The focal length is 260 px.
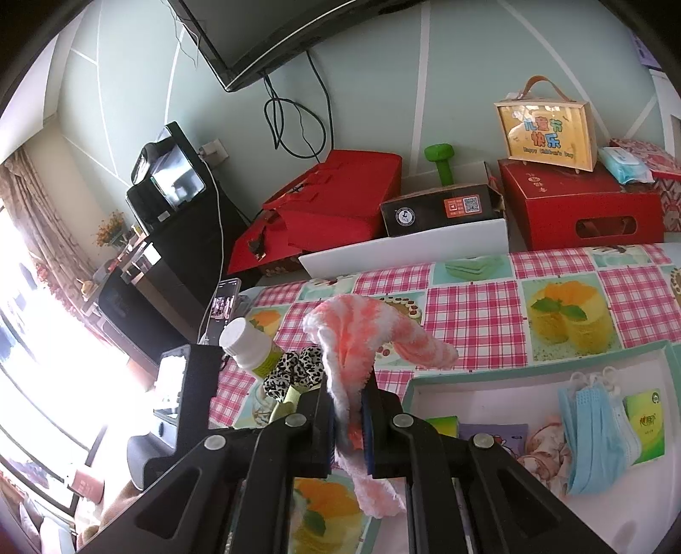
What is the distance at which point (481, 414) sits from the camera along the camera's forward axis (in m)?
0.196

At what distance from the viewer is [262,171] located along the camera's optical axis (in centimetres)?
74.7

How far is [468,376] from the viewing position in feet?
0.677

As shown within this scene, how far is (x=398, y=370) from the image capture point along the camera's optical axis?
279 mm

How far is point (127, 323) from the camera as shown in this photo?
1.836 ft

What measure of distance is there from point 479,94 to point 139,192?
36.82 inches

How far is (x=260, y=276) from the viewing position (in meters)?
0.832

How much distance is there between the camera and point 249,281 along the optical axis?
785 mm

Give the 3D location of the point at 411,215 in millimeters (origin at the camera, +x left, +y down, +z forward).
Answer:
(-105, -134, 387)

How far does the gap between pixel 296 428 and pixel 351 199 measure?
45.0 cm

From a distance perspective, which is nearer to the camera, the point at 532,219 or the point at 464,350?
the point at 464,350

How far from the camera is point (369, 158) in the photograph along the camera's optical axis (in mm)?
561

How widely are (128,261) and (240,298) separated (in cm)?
58.2

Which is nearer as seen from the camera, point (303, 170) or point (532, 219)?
point (532, 219)

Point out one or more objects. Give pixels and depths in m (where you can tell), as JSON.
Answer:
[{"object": "white tray", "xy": [404, 252], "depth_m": 0.425}, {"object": "pink-and-white fluffy cloth", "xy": [362, 333]}, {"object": "green packet", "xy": [647, 422]}, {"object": "shallow teal-rimmed box", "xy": [536, 375], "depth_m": 0.177}, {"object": "patterned cloth", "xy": [545, 443], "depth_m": 0.129}, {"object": "scrunchie", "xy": [298, 367], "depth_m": 0.310}]

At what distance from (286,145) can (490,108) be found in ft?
1.841

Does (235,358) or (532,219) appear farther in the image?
(532,219)

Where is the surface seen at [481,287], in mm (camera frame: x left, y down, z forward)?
(-172, -16, 298)
